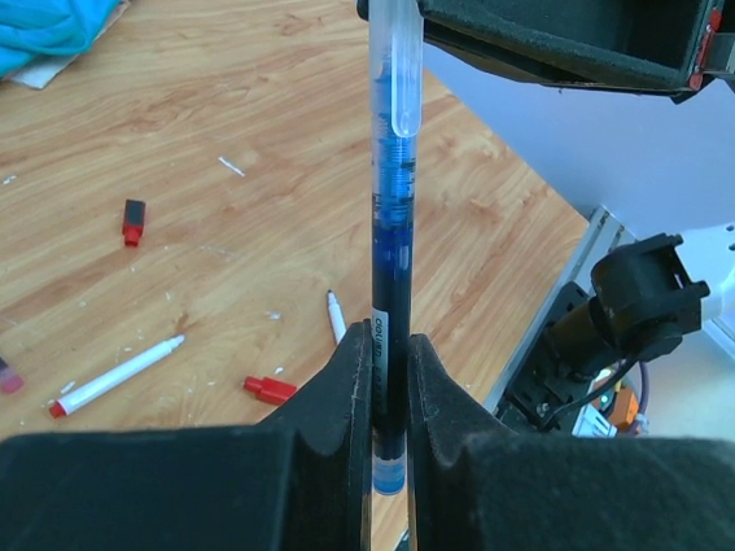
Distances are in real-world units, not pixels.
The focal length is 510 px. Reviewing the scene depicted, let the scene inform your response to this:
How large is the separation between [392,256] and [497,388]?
0.360 m

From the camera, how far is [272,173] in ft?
1.499

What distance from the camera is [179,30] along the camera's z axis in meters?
0.501

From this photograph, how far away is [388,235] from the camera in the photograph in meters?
0.112

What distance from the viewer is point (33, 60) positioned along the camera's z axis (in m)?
0.394

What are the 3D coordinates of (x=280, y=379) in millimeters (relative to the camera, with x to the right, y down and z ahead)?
(-60, 72, 354)

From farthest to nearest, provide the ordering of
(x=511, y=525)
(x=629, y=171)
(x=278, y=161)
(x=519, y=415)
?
(x=629, y=171) > (x=278, y=161) > (x=519, y=415) > (x=511, y=525)

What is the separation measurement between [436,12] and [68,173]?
1.161 ft

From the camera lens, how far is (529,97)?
69.3 cm

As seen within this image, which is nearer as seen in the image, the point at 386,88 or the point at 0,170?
the point at 386,88

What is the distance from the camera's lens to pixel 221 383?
33.4 centimetres

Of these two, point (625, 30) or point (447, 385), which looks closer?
point (447, 385)

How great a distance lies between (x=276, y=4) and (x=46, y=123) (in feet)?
1.105

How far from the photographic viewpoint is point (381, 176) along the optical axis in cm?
10.8

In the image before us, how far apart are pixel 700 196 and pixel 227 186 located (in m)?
0.596

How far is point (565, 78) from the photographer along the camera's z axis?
0.143 metres

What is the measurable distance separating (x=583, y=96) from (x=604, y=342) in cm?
38.0

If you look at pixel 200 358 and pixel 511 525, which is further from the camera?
pixel 200 358

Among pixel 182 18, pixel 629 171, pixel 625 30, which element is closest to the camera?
pixel 625 30

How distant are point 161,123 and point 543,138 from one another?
1.683 feet

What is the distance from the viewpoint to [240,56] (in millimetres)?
524

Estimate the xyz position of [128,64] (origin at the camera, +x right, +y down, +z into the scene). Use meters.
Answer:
(-0.207, -0.184, 0.448)

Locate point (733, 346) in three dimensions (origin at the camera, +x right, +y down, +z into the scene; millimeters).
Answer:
(513, 100, 677)
